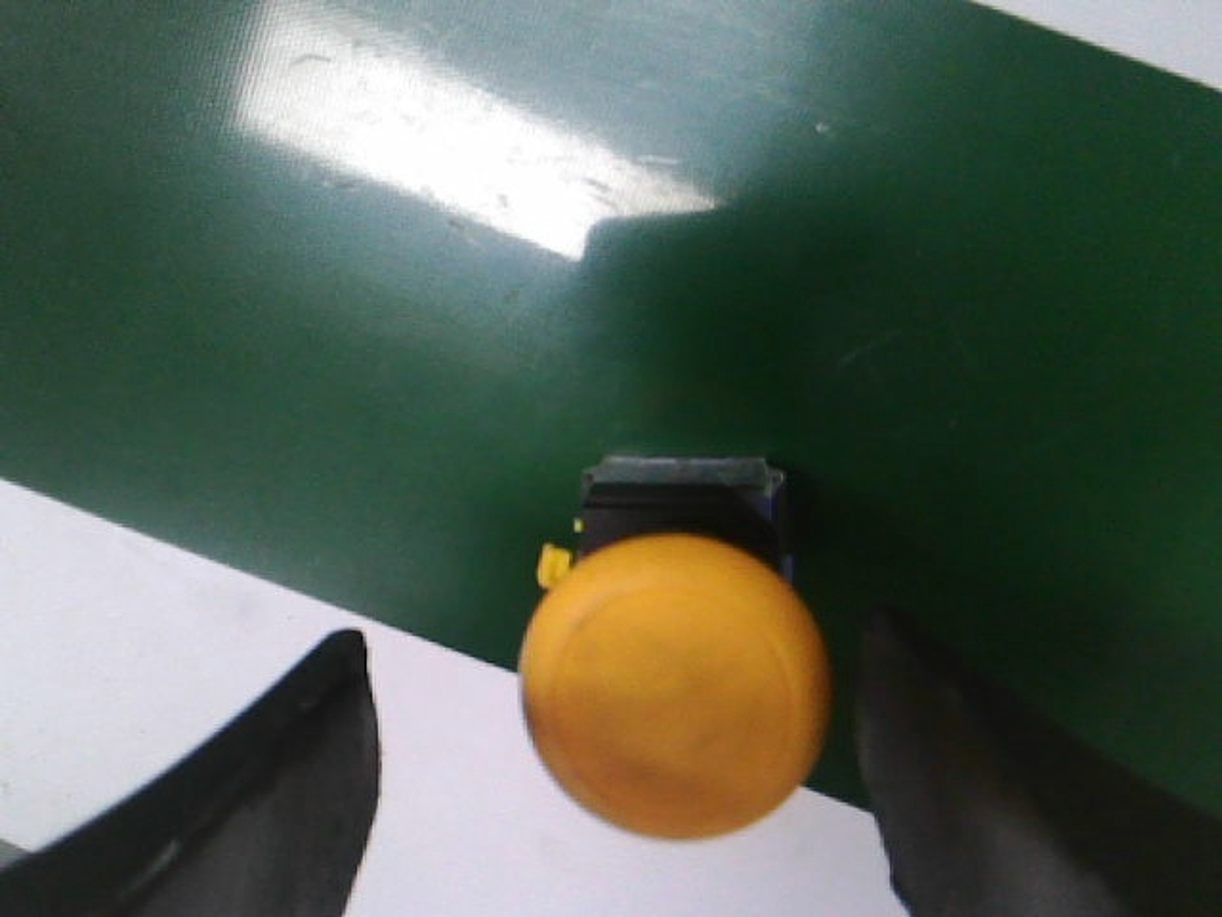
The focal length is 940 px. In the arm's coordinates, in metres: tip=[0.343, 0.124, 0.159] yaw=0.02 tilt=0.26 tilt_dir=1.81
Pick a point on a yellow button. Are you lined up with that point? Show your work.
Yellow button: at (676, 679)
Spot straight below the gripper: (629, 694)
Offset right in the picture ≈ 0.006 m
Offset up in the picture ≈ 0.007 m
Picture right, in the arm's axes = (cos(yaw), sin(yaw)) = (cos(0.02), sin(0.02)) = (1.000, 0.020)
Picture up, in the arm's axes = (-sin(yaw), cos(yaw)) = (-0.020, 1.000)
Move = offset right · picture right + offset up · picture up = 0.006 · (1.000, 0.020) + 0.007 · (-0.020, 1.000) = (0.006, 0.007) m
New position = tip + move = (0.343, 0.124) + (0.006, 0.007) = (0.349, 0.131) m
Distance to move = √(0.006² + 0.007²) = 0.009 m
Lined up (within 0.02 m)? 0.009 < 0.02, so yes
